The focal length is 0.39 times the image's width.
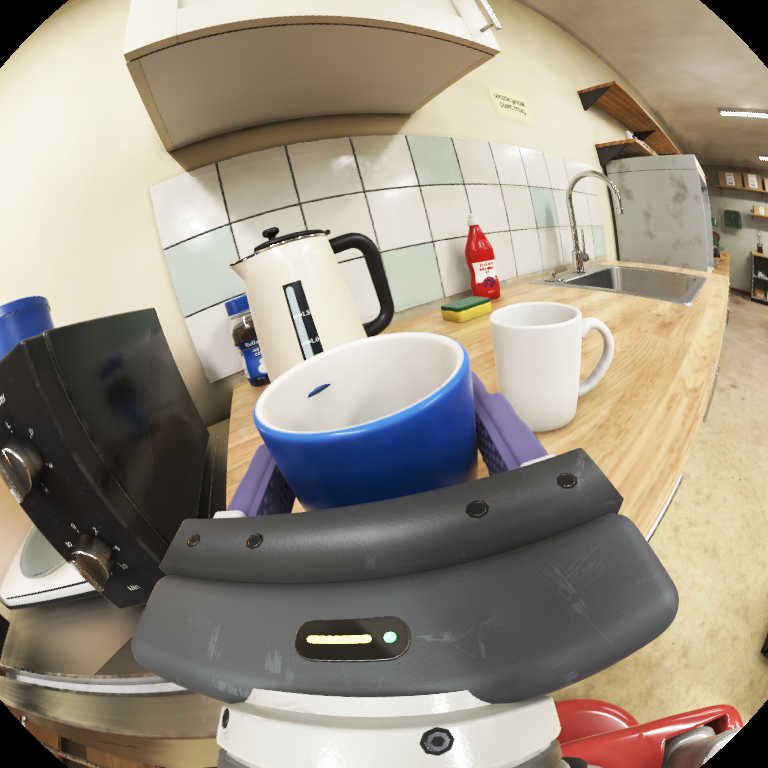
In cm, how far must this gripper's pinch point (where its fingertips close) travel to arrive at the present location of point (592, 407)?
21.9

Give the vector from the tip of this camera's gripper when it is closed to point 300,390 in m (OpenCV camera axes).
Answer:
(-0.035, -0.009, -0.022)

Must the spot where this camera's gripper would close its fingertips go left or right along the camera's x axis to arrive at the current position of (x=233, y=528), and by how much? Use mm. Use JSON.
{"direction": "left", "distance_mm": 36}

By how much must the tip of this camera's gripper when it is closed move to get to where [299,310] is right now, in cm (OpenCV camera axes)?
(-9.6, -9.8, 18.2)

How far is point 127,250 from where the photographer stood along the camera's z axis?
403 millimetres

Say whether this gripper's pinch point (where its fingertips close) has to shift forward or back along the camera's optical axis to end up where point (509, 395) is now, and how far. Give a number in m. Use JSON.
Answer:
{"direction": "forward", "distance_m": 0.084}

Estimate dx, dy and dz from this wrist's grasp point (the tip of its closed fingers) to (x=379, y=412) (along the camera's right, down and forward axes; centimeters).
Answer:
(0.0, 0.3, 0.2)

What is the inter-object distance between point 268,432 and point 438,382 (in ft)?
0.252

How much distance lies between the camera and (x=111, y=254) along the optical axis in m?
0.387

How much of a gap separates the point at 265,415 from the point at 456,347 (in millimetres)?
71

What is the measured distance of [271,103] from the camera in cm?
36.5

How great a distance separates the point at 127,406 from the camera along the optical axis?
0.747 feet

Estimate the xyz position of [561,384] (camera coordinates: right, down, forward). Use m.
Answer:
(0.139, 0.000, 0.206)

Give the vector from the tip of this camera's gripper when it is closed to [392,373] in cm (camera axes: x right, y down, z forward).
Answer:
(0.7, -1.7, -0.8)

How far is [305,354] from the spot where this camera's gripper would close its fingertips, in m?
0.222

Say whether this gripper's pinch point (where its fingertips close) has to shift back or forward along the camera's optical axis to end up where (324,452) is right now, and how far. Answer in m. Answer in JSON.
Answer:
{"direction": "back", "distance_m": 0.079}

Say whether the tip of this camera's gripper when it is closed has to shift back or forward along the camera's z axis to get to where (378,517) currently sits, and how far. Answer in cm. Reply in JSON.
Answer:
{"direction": "back", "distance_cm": 9.3}

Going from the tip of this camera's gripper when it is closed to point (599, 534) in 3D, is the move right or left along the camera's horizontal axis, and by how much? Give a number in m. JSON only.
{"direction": "right", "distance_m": 0.041}

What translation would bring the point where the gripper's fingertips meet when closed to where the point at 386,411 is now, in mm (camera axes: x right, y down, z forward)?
(4, 2, 2)

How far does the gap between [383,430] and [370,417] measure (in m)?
0.084
